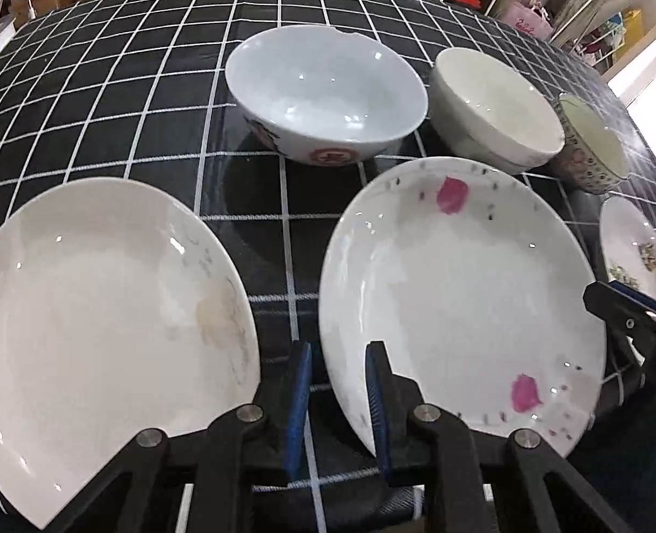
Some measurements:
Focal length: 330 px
<question>Relative to the camera, is the spot at column 130, row 65 farther off than the spot at column 535, row 69? Yes or no?</question>
<answer>no</answer>
<question>I need to know: is the spot at column 249, row 415 nearer the camera than the spot at column 337, row 500 is? Yes or no?</question>
<answer>yes</answer>
<question>Range to the spot at column 193, row 232? Answer in a sentence.</question>
<answer>The image puts the spot at column 193, row 232 at a depth of 5.2 in.</answer>
<question>In this picture, how far from the camera is the spot at column 255, row 345? Answer in a sentence.</question>
<answer>Relative to the camera, the spot at column 255, row 345 sits at a depth of 4.7 in.</answer>
<question>What distance is the spot at column 354, row 284 from the camera at? Answer in a sentence.</question>
<answer>In camera coordinates, the spot at column 354, row 284 has a depth of 5.4 in.</answer>
<question>I need the actual distance from the spot at column 354, row 284 to the spot at column 535, row 69, not the on-screen one. Answer in a sentence.</question>
<answer>The distance separating the spot at column 354, row 284 and the spot at column 535, row 69 is roughly 17.6 in.</answer>
